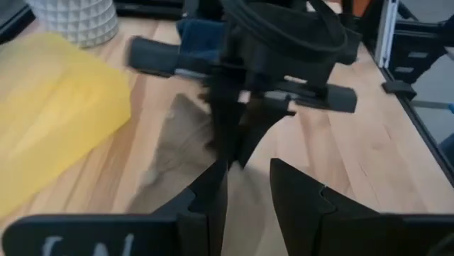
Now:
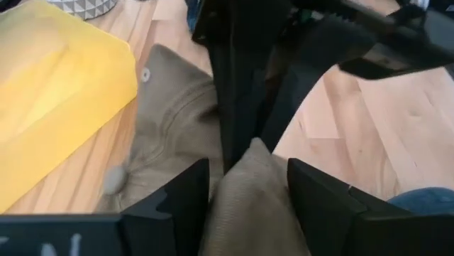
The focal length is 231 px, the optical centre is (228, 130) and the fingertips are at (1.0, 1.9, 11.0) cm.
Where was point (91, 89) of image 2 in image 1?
[89, 115]
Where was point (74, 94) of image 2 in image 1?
[74, 118]
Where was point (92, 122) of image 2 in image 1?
[88, 141]
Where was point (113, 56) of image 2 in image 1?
[110, 84]
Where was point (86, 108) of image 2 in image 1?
[83, 130]
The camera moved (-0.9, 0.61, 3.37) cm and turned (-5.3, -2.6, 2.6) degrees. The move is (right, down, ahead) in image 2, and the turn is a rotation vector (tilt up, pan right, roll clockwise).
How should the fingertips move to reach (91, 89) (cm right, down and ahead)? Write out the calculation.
In image 1: (89, 115)
Lens distortion: small, but the parallax is too slight for a reliable depth
Depth by eye: about 23.9 cm
Right of the camera: about -14.5 cm
Down from the camera: about -4.2 cm
From the fingertips = (right, down, depth) - fingertips = (-14.5, -4.2, 23.9) - (1.0, 1.9, 11.0) = (-15.5, -6.1, 12.9) cm
Between the fingers? no
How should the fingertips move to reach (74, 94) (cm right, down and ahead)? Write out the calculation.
In image 1: (74, 118)
Lens distortion: small, but the parallax is too slight for a reliable depth
Depth by eye: about 22.9 cm
Right of the camera: about -15.5 cm
Down from the camera: about -3.6 cm
From the fingertips = (right, down, depth) - fingertips = (-15.5, -3.6, 22.9) - (1.0, 1.9, 11.0) = (-16.5, -5.5, 11.9) cm
Between the fingers? no
